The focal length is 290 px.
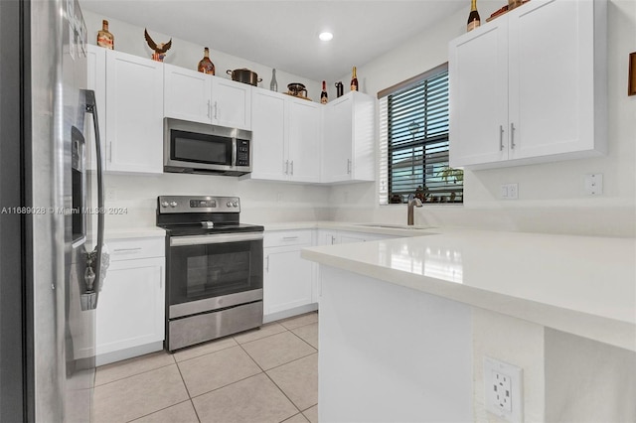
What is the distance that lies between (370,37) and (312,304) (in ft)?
9.26

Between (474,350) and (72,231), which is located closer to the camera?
(474,350)

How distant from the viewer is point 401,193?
3.07m

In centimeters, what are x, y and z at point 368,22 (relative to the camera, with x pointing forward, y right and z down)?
(265, 46, -173)

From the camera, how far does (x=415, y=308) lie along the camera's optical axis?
0.84m

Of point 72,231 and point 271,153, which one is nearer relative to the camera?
point 72,231

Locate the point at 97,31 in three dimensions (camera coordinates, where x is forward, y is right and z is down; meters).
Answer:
(2.53, -1.92, -1.58)

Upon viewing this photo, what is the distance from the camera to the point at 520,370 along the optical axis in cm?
56

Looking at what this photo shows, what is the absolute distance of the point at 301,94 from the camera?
3.50m

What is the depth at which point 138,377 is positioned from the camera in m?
1.93

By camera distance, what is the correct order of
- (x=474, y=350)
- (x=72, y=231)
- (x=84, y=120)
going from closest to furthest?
1. (x=474, y=350)
2. (x=72, y=231)
3. (x=84, y=120)

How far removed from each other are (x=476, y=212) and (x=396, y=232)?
0.68 metres

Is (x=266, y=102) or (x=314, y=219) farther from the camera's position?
(x=314, y=219)

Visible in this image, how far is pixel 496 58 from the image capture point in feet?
6.15

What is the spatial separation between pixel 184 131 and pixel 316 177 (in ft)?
5.04

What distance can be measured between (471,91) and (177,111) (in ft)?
7.86

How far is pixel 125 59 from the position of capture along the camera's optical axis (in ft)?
7.71

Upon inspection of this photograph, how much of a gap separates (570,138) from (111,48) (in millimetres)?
3317

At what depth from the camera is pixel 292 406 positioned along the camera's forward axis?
5.43 ft

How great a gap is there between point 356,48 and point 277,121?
1136mm

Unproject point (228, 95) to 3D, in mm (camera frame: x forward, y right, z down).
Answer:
(2848, -883, -1137)

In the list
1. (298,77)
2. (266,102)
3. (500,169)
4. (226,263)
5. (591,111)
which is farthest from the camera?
(298,77)

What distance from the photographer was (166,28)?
2740mm
